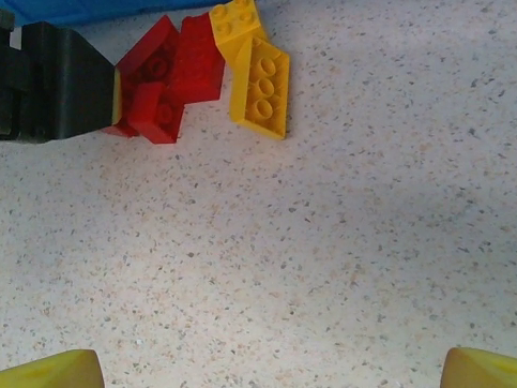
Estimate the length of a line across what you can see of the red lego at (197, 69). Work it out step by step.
Actual span: about 6.6 cm
Opposite edges: (192, 102), (206, 13)
Span in pixels = sqrt((206 - 192)^2 + (102 - 13)^2) = 90 px
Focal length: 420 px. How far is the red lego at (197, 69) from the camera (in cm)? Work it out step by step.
Distance from the camera = focal length * actual span / span in pixels = 420 * 6.6 / 90 = 30.8 cm
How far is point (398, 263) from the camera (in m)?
0.223
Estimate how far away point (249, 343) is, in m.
0.236
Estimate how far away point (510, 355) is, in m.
0.193
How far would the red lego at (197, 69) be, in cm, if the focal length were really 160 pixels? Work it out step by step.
Distance from the camera = focal length * actual span / span in pixels = 160 * 6.6 / 90 = 11.7 cm
